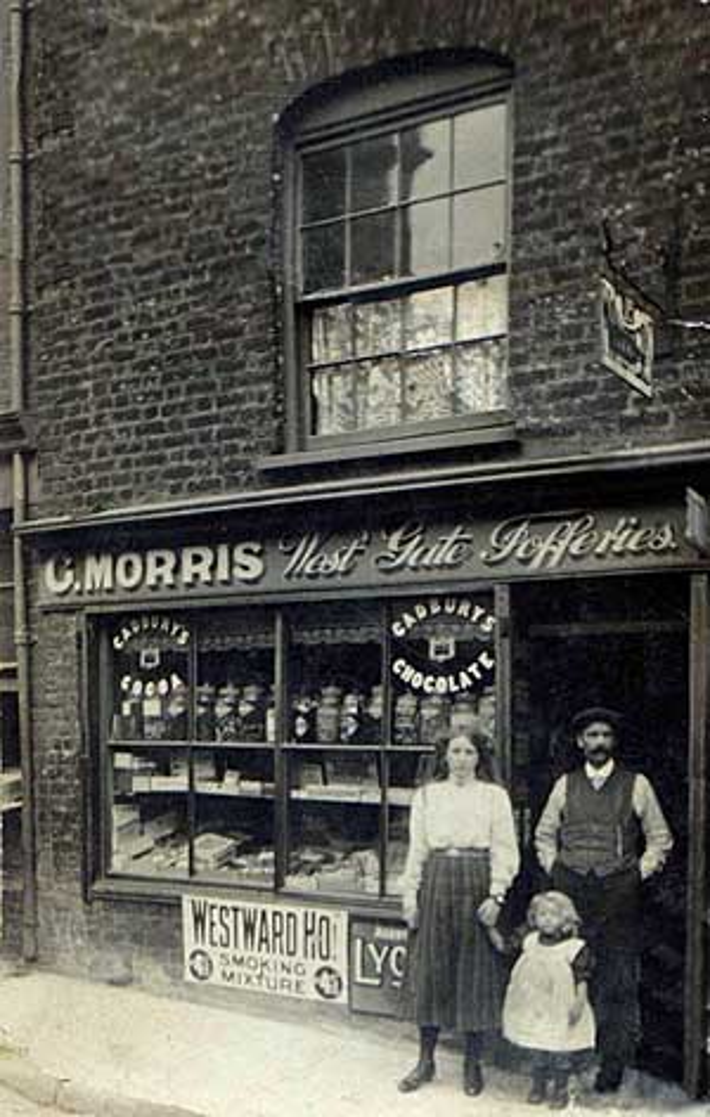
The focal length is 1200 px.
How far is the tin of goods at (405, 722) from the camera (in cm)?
659.8
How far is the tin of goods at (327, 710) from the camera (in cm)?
689.8
